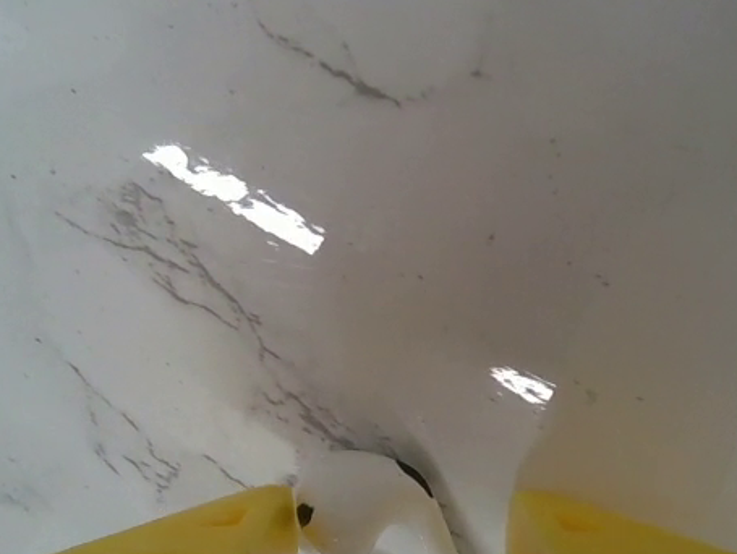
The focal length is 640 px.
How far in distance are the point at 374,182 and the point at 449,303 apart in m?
0.018

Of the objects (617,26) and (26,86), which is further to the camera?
(26,86)

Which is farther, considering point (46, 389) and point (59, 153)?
point (46, 389)

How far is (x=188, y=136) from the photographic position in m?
0.085

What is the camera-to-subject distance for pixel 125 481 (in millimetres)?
121

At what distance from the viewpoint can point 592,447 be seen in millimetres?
85

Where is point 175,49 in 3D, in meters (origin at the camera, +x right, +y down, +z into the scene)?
(-0.024, -0.028, 0.080)

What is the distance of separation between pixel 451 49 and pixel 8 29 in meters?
0.060

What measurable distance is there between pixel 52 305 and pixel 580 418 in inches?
3.31

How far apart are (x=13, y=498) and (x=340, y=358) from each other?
8.8 cm

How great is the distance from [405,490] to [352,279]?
3.3 cm

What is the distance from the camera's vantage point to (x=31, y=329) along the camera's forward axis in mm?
111

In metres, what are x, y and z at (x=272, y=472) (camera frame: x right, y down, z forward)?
(-0.016, 0.032, 0.107)

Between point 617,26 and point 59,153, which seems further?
point 59,153

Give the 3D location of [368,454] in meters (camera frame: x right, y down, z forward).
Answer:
(0.000, 0.027, 0.098)

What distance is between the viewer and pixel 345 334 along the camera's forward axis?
9.0 cm

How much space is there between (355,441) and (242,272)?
0.031 m

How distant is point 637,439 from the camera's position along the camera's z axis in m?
0.082

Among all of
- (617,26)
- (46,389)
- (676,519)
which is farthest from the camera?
(46,389)

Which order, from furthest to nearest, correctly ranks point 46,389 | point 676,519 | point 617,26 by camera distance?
1. point 46,389
2. point 676,519
3. point 617,26

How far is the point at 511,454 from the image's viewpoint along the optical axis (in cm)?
8.9

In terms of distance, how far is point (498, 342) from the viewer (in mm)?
83

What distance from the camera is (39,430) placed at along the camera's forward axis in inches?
4.81
